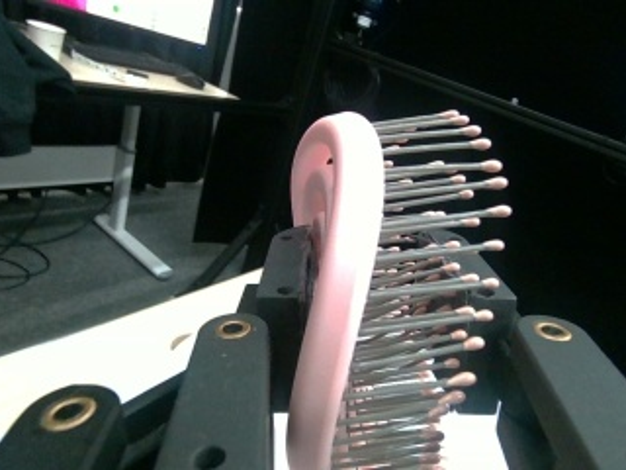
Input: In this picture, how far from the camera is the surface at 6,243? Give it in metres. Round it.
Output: 1.60 m
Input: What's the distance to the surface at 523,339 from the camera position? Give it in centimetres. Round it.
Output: 7 cm
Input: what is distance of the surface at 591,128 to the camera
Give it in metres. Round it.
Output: 1.08 m
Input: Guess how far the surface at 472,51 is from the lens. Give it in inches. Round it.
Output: 48 in
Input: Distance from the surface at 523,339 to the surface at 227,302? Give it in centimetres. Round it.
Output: 55 cm
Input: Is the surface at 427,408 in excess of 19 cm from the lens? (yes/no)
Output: no
